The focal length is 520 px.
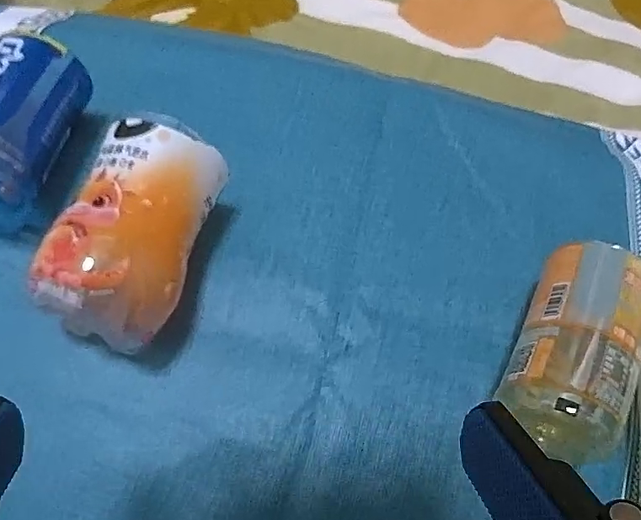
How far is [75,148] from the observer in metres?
0.248

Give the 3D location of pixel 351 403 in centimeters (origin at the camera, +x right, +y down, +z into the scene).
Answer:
(1.4, 6.0, 21.4)

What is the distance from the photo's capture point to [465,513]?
0.199 metres

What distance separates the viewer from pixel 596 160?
289mm

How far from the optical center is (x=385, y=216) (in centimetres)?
25.3

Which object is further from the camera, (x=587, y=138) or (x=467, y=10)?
(x=467, y=10)

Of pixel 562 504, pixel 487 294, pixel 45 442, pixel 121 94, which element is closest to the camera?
pixel 562 504

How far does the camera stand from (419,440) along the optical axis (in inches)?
8.29

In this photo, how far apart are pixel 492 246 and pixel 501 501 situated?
17.3 centimetres

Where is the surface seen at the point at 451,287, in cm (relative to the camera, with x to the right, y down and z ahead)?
(6.2, 1.3, 24.1)

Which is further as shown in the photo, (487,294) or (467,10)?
(467,10)

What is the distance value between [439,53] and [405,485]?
49.9 cm

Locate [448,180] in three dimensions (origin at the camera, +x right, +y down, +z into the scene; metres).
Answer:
(0.068, -0.041, 0.266)

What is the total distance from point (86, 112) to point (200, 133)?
0.068 m

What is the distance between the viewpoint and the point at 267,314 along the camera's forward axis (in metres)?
0.225

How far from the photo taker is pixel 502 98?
539 millimetres

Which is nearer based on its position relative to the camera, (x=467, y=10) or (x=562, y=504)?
(x=562, y=504)

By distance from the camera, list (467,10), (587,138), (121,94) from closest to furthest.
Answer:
1. (121,94)
2. (587,138)
3. (467,10)

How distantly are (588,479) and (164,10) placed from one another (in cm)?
60.8

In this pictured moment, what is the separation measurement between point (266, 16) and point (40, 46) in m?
0.405

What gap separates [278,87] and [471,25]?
1.397 ft

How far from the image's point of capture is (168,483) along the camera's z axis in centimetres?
19.1

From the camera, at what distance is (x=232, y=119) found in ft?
0.874
